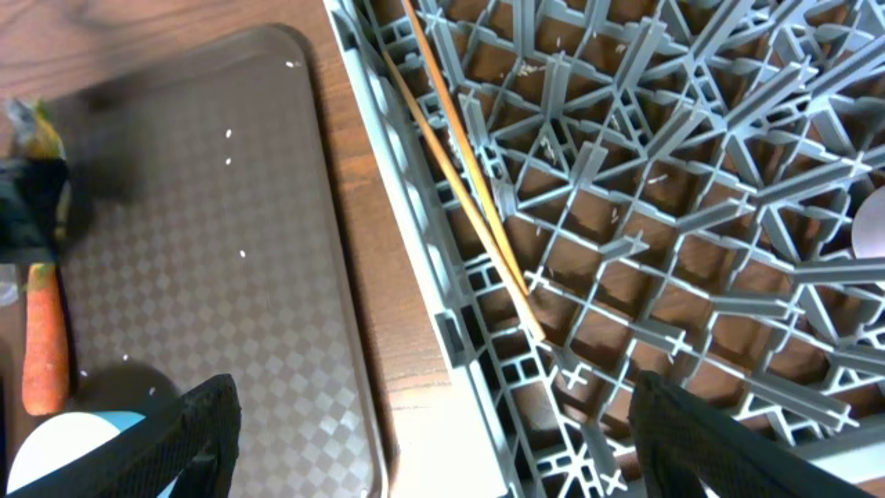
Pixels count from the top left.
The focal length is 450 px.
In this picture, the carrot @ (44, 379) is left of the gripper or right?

left

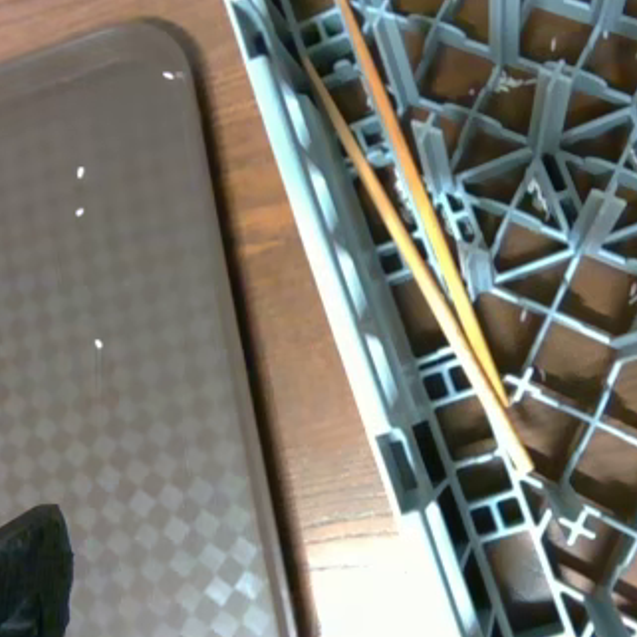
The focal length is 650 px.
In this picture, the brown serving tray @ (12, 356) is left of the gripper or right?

left

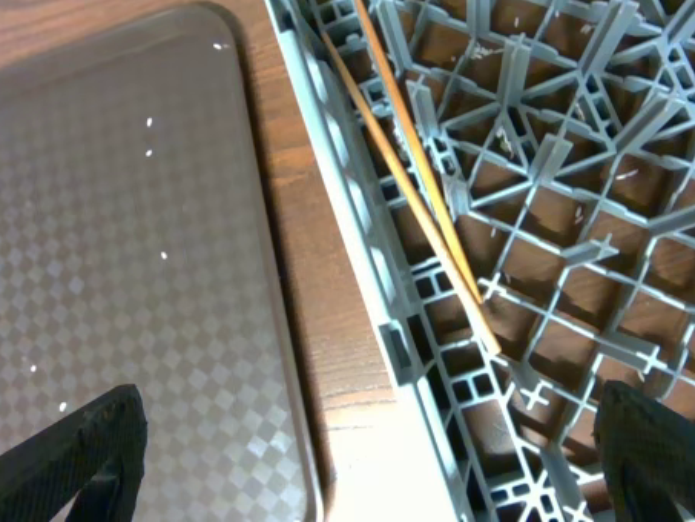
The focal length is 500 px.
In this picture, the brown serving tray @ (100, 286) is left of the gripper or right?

left

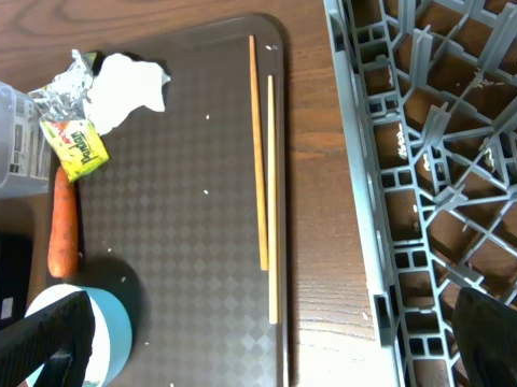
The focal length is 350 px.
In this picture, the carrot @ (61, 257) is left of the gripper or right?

left

